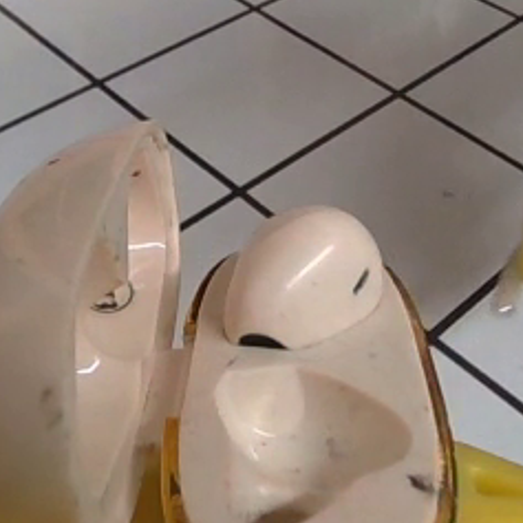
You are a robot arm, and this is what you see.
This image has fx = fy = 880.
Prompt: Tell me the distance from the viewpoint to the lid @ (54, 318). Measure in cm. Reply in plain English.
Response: From where the picture was taken, the lid @ (54, 318) is about 5.9 centimetres away.

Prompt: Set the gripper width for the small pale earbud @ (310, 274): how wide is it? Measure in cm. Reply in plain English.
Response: A grasp on the small pale earbud @ (310, 274) requires a jaw opening of about 1.5 centimetres.

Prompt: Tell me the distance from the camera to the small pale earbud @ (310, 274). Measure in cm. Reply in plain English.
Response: The small pale earbud @ (310, 274) lies at roughly 8.2 centimetres from the camera.

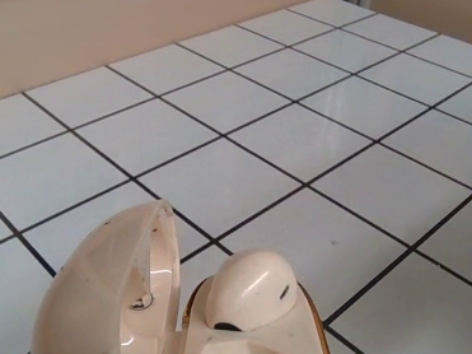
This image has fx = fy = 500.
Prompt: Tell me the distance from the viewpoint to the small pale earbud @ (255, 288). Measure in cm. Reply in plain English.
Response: From where the picture was taken, the small pale earbud @ (255, 288) is about 8.3 centimetres away.

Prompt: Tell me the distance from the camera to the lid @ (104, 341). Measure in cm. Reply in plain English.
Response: The lid @ (104, 341) lies at roughly 6.6 centimetres from the camera.

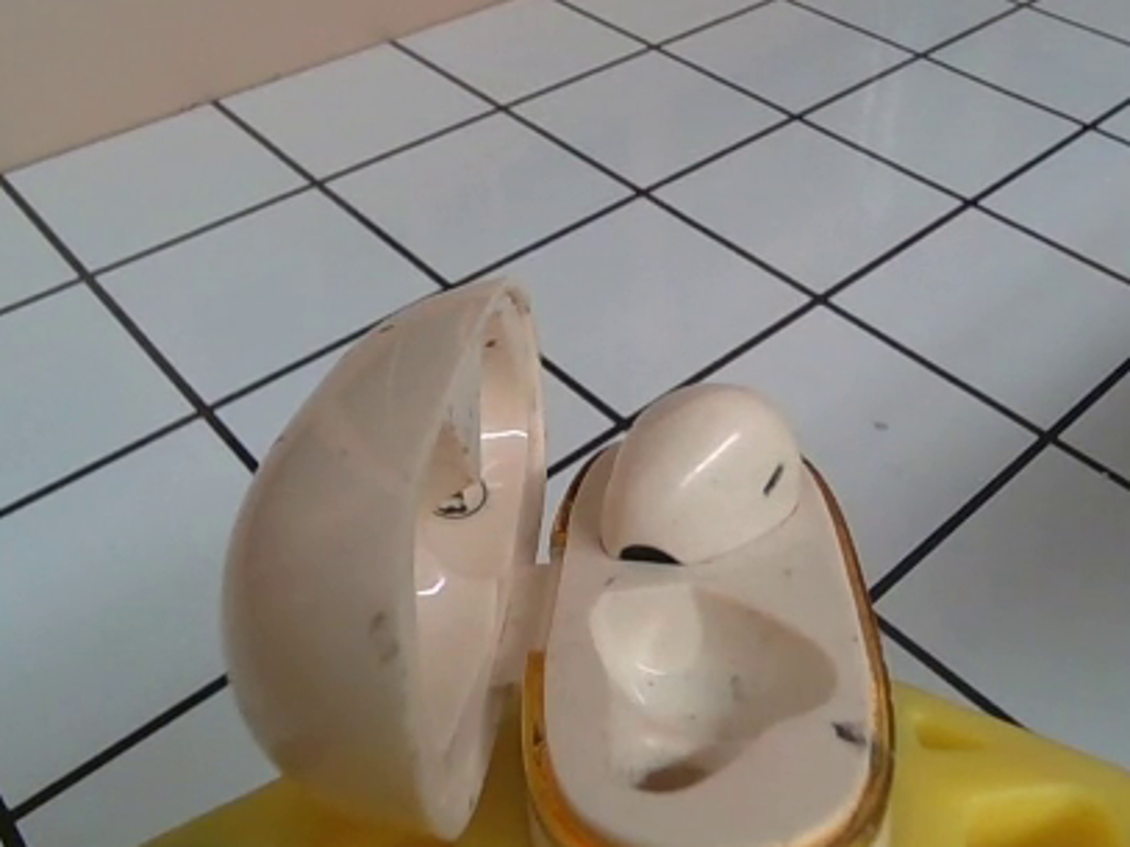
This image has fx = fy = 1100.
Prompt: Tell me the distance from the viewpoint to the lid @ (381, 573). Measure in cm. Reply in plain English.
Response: From where the picture was taken, the lid @ (381, 573) is about 6.5 centimetres away.

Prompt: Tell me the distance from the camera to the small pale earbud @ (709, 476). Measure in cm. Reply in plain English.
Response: The small pale earbud @ (709, 476) lies at roughly 8.2 centimetres from the camera.

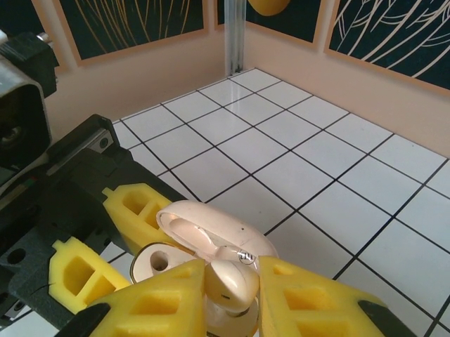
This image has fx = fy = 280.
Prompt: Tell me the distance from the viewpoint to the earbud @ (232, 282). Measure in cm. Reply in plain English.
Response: From where the picture was taken, the earbud @ (232, 282) is about 8.3 centimetres away.

